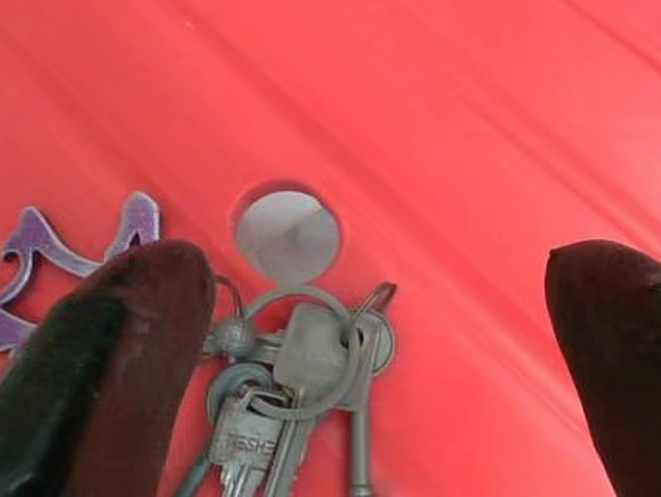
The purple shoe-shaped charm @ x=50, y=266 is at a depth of 0.184 m.
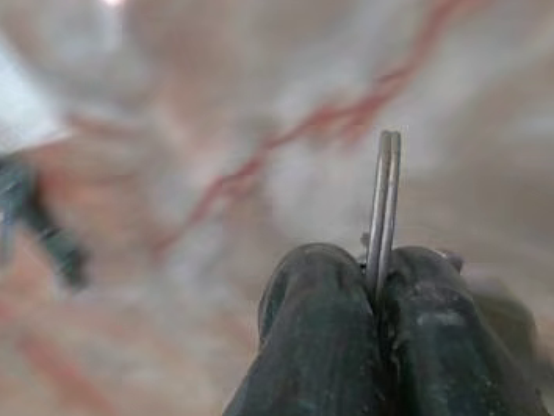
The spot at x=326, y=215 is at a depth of 0.281 m.
